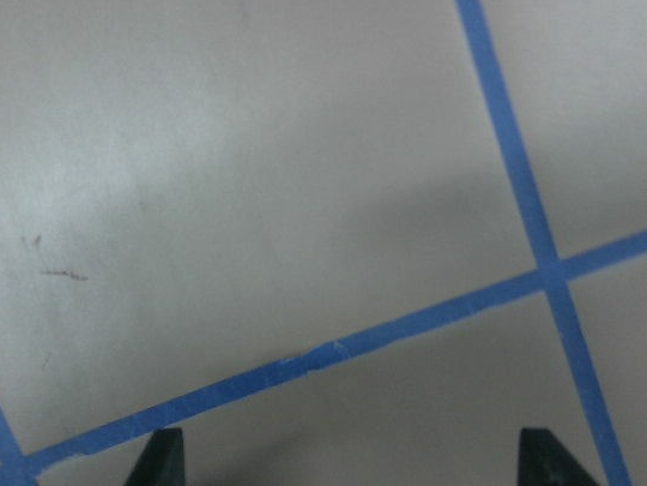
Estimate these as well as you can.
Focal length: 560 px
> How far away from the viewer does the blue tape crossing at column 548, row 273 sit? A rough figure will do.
It's 24 centimetres away.
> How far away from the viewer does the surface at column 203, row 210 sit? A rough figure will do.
It's 22 centimetres away.
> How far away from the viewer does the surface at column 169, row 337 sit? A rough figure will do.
It's 23 centimetres away.
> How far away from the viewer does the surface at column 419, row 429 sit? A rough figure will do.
It's 24 centimetres away.
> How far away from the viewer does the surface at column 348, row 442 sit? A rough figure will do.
It's 24 centimetres away.
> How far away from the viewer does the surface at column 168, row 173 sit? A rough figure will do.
It's 22 centimetres away.
